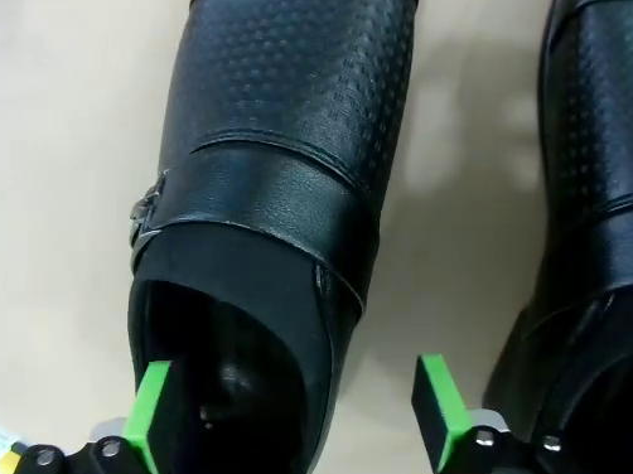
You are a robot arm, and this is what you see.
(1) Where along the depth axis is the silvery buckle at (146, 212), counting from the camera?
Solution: 12.1 cm
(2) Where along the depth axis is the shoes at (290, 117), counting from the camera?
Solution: 12.8 cm
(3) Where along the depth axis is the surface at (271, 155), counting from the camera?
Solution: 12.4 cm
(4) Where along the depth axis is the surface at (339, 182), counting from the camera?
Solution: 12.9 cm
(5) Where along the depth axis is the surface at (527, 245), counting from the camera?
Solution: 18.6 cm
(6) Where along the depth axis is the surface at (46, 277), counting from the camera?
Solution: 23.4 cm
